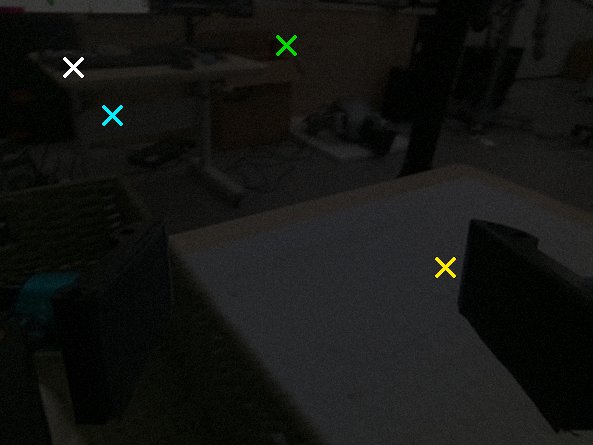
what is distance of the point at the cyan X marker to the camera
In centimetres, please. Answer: 174
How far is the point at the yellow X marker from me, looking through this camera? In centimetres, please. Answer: 49
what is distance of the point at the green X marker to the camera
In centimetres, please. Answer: 279
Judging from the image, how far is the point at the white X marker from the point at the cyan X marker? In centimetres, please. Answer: 39
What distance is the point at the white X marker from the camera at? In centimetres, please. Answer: 136
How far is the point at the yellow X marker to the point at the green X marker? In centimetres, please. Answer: 265
